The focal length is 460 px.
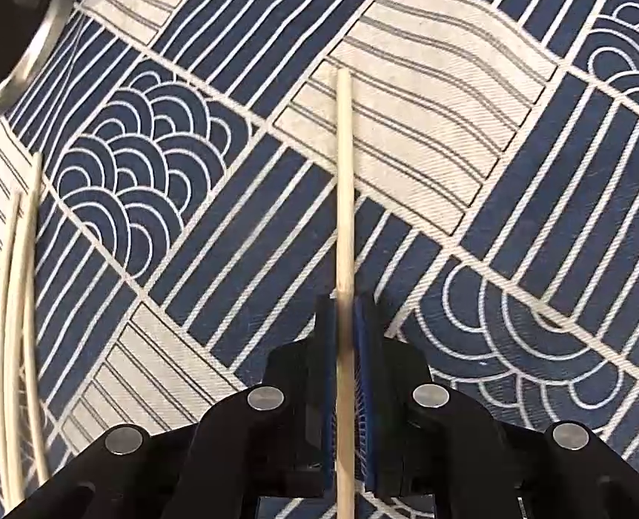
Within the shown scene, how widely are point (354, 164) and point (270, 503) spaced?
4.48 inches

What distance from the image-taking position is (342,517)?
0.125 meters

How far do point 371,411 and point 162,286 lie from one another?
0.099 m

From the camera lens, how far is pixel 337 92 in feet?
0.478

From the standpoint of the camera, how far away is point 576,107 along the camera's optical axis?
124mm

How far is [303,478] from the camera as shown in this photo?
71 mm

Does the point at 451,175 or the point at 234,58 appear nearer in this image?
the point at 451,175

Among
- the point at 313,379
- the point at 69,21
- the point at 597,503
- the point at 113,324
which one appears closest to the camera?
the point at 597,503

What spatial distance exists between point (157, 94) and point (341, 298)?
0.111 metres

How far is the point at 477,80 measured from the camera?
0.134 m

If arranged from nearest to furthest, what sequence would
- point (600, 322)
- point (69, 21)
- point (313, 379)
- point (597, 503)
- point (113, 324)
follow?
point (597, 503) < point (313, 379) < point (600, 322) < point (113, 324) < point (69, 21)

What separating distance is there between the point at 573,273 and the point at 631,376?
0.037 metres

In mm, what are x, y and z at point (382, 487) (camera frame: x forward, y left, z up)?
(70, -10, -39)

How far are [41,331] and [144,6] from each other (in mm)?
155

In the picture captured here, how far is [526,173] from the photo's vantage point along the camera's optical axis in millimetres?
126

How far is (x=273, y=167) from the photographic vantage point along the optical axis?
0.489ft

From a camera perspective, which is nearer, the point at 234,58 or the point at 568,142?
the point at 568,142

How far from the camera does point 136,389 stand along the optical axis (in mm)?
152

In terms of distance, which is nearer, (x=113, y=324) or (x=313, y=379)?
(x=313, y=379)

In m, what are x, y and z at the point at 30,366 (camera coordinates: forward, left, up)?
(0.164, 0.123, -0.050)

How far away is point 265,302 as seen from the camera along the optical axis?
0.143 metres

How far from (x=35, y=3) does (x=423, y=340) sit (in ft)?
0.793

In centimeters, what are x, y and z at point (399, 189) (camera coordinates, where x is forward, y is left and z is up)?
(13.6, -2.4, 2.1)
